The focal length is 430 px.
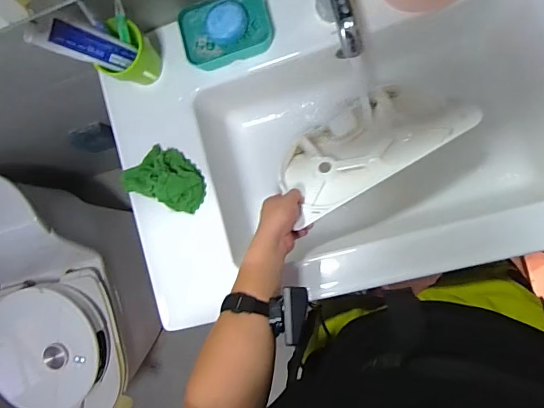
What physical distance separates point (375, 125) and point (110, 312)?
841mm

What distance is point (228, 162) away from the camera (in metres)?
0.805

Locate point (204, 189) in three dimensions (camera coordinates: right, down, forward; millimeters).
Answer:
(-107, -22, 687)

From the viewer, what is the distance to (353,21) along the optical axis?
553 mm

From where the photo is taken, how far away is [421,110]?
67.0 cm

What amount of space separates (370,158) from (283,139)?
19.4cm

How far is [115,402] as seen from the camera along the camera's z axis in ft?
3.716

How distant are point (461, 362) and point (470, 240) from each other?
9.87 inches

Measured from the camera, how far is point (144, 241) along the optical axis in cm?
69.6

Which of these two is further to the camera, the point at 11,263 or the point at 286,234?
the point at 11,263

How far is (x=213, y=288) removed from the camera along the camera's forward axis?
702mm

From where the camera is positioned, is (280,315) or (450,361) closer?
(450,361)

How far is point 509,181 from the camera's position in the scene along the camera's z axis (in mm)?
722

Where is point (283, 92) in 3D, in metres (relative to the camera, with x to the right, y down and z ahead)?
(0.020, -0.196, 0.775)

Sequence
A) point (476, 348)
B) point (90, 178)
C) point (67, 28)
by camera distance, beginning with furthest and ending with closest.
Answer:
point (90, 178), point (67, 28), point (476, 348)

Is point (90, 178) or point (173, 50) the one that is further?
point (90, 178)

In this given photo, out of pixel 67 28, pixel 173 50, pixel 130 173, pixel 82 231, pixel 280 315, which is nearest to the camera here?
pixel 280 315

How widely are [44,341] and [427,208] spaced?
36.99 inches

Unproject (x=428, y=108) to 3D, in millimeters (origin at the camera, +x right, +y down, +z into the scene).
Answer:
(234, -143, 666)

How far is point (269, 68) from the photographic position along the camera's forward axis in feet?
2.455

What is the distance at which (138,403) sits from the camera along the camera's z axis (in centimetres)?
138.5

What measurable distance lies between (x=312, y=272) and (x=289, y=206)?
109 millimetres

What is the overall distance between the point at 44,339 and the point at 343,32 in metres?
0.984
